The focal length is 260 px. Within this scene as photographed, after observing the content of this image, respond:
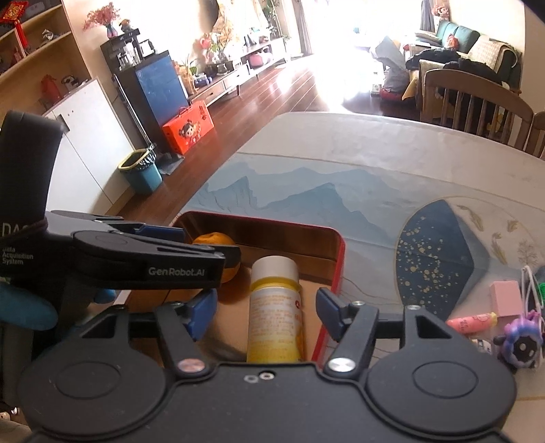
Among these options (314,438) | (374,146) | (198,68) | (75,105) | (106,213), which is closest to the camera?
(314,438)

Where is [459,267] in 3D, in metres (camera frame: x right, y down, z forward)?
(0.213, 0.049, 0.230)

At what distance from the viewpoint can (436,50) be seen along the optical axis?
1.447 m

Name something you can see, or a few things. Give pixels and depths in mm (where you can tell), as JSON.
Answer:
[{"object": "pink block", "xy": [506, 297]}, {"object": "bottle", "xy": [275, 307], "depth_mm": 195}, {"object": "pink tube", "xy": [473, 321], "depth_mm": 174}, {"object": "purple toy", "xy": [521, 345]}]

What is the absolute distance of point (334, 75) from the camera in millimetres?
2990

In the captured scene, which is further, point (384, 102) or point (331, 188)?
point (384, 102)

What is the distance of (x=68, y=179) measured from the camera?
129.1 cm

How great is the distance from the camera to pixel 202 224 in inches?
11.27

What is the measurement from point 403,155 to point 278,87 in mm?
3028

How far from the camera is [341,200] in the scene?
0.335 m

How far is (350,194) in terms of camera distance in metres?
0.339

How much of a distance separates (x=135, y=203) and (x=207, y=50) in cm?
206.9

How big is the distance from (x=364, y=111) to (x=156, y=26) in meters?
2.246

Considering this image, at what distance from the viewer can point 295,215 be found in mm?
332

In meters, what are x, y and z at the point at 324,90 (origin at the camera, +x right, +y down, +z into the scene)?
(0.605, -1.531, 2.653)

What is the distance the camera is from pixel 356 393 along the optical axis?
45 mm

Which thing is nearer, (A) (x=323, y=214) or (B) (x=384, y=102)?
(A) (x=323, y=214)

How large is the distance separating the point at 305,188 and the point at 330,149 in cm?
10.8
